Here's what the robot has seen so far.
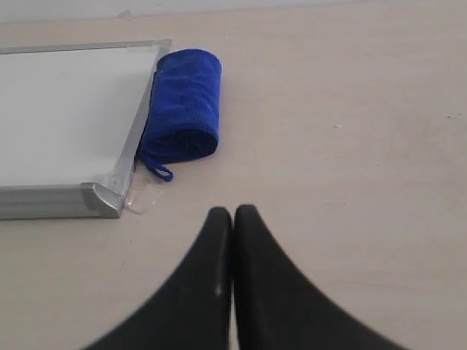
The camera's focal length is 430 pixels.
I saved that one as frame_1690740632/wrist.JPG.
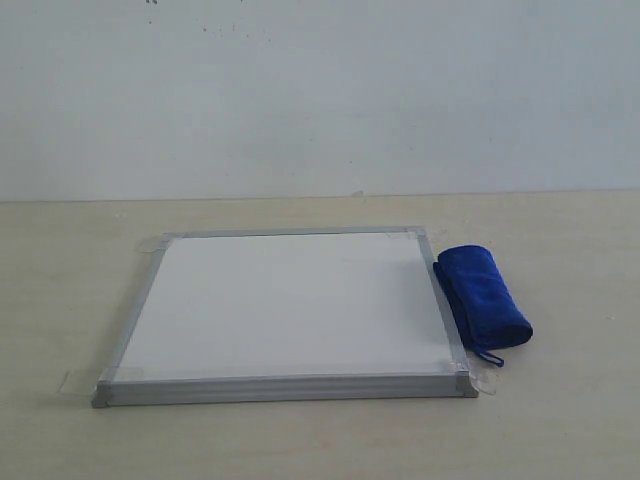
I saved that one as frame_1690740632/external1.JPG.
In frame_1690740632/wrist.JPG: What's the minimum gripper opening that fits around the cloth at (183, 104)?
0.069m.
